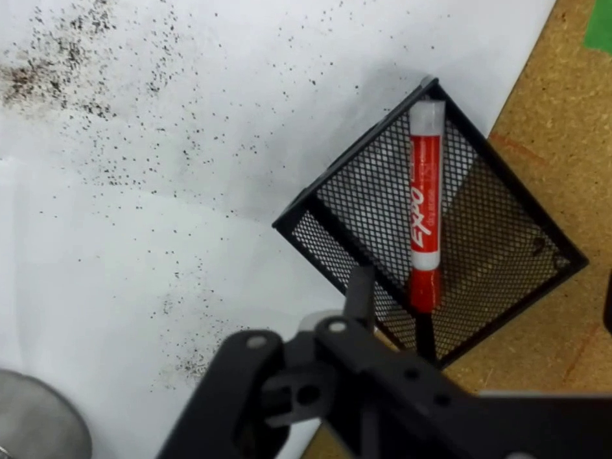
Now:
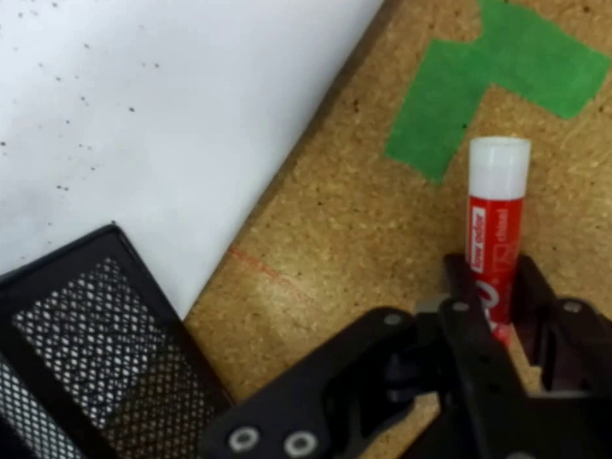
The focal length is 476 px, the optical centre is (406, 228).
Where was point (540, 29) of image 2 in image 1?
out of view
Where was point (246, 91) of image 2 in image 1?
[496, 23]
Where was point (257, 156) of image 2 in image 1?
[503, 65]
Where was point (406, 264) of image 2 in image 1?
[603, 119]
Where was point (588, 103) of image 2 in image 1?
out of view
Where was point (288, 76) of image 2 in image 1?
[522, 7]
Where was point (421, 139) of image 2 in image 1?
[607, 30]
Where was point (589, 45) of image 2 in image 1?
out of view
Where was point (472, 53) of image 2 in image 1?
out of view
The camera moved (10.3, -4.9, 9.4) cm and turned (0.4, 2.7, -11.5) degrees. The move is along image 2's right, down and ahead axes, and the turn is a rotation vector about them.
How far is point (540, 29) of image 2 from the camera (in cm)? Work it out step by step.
In image 1: out of view, so can't triangulate
Depth ≈ 14.0 cm
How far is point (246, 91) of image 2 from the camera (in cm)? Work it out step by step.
In image 1: (496, 23)
Lens distortion: small
With the camera's turn undone = (496, 23) rotated by (-0.4, -2.7, 11.5) degrees = (511, 48)
Disparity in x = 511 − 246 = 265 px
Pixels from centre = 511 − 406 = 105 px
Depth = (focal length × move right − pixels from centre × move ahead) / disparity = (476 × 10.3 − 105 × 9.4) / 265 = (4902.8 − 987) / 265 = 3915.8 / 265 = 14.8 cm
